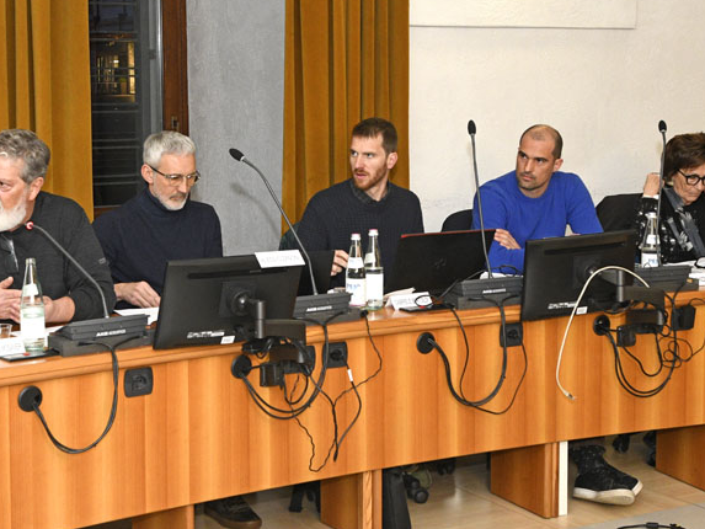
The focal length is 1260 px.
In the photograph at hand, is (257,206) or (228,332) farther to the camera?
(257,206)

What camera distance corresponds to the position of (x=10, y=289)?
11.7 feet

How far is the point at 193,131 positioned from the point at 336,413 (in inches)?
88.6

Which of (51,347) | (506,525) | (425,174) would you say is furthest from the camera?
(425,174)

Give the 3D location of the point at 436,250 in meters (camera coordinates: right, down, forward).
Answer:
(0.25, -0.04, 3.80)

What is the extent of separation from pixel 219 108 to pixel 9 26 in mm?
1235

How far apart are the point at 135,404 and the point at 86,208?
1400mm

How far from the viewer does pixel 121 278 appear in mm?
4306

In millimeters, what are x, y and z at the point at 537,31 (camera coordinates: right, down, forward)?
(795, -1005, 5427)

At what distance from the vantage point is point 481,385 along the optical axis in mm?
3846

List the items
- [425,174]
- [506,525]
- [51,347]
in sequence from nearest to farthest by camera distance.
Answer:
[51,347], [506,525], [425,174]

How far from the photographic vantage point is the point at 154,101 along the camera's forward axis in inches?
213

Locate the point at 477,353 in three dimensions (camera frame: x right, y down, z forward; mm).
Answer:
(380, 270, 3834)

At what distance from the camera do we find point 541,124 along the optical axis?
5007 mm

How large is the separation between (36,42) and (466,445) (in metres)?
2.00

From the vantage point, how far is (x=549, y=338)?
395 centimetres

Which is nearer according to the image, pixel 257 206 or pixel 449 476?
pixel 449 476

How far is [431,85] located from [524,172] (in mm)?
772

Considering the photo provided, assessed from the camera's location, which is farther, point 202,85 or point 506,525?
point 202,85

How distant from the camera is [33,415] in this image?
121 inches

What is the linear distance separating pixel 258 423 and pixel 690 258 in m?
2.11

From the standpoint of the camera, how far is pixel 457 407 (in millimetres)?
3811

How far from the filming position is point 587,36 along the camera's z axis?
218 inches
